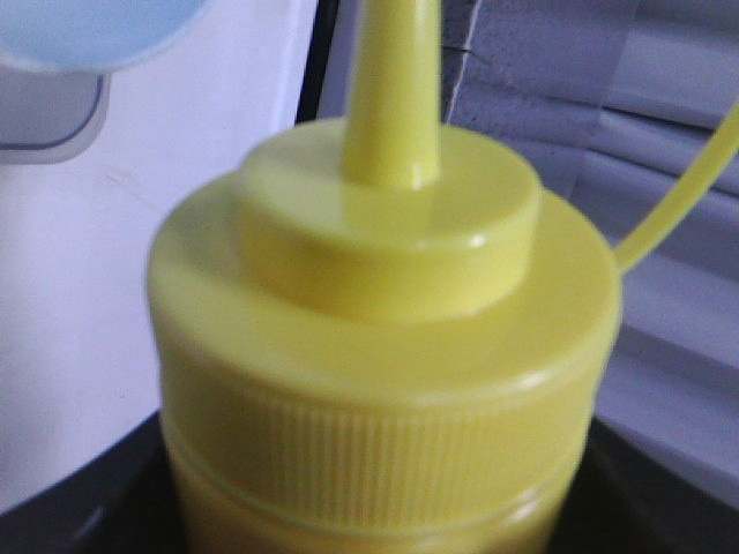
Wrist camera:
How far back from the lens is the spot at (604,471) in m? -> The distance between the lens and the spot at (604,471) is 0.074 meters.
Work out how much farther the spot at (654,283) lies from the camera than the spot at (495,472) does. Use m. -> The additional distance from the camera to the spot at (654,283), beyond the spot at (495,472), is 0.804 meters.
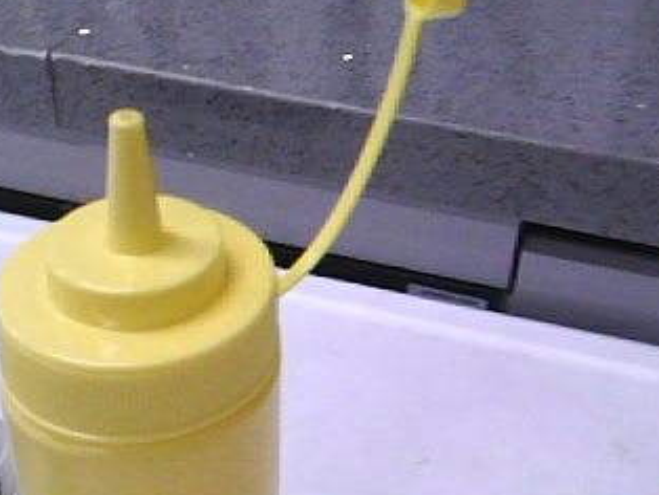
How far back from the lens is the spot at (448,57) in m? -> The distance between the lens and the spot at (448,57) is 0.485 meters.
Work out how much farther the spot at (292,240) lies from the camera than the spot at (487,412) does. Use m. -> The additional distance from the camera to the spot at (292,240), beyond the spot at (487,412), is 0.080 meters.
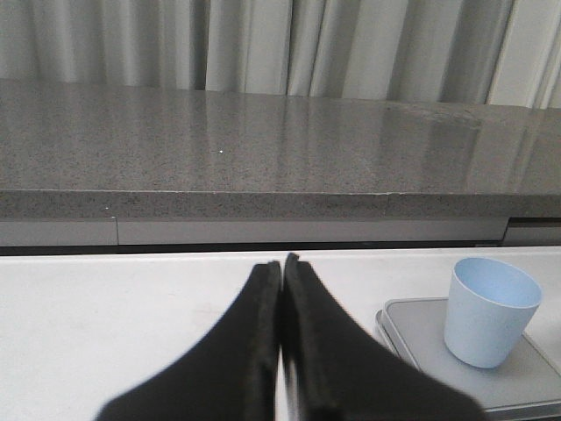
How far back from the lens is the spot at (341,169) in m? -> The distance between the lens and the spot at (341,169) is 0.677 meters.
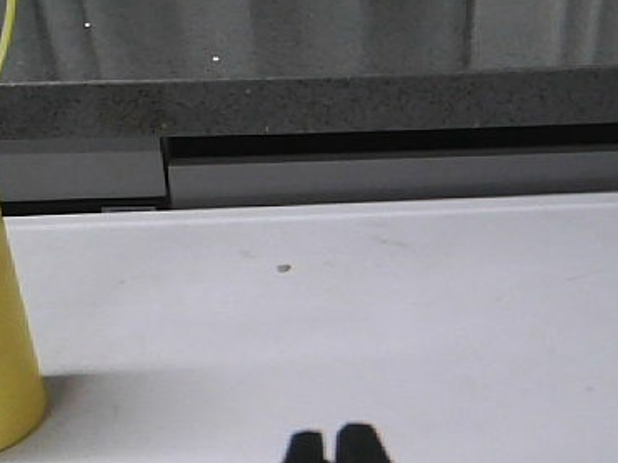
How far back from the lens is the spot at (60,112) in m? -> The distance between the lens and the spot at (60,112) is 0.551 meters.
